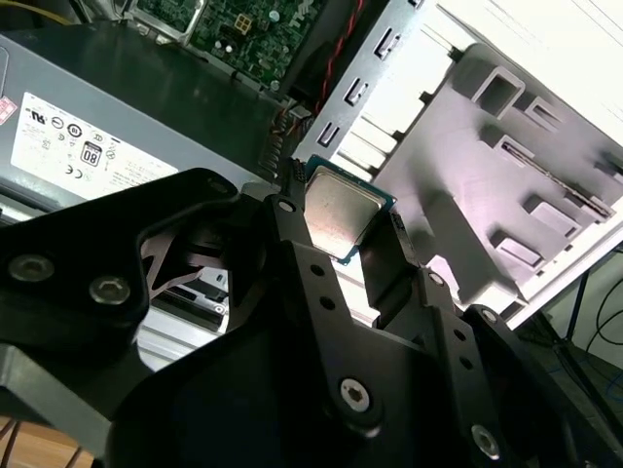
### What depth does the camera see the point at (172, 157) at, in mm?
196

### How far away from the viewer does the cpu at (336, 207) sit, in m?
0.145

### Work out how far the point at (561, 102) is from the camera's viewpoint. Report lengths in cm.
32.7

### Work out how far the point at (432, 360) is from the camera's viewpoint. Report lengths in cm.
8.7

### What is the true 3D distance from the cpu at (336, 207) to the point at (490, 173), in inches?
10.7

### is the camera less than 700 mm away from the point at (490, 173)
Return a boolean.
true

